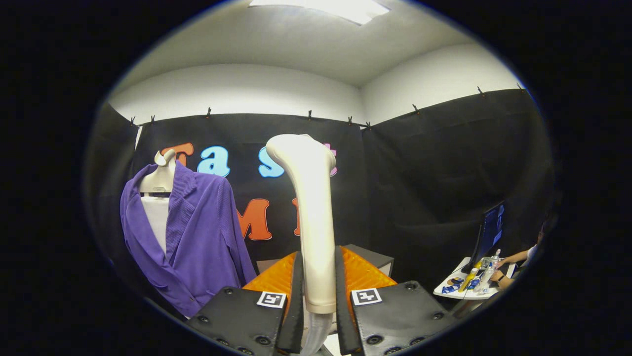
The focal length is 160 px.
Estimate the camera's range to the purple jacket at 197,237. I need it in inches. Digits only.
11.9
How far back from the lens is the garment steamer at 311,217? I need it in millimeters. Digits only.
134
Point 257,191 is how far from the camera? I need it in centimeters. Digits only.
100.2
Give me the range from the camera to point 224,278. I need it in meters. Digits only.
0.302
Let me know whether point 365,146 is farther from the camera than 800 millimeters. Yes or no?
yes
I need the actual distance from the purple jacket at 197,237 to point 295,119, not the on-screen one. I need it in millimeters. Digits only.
1232
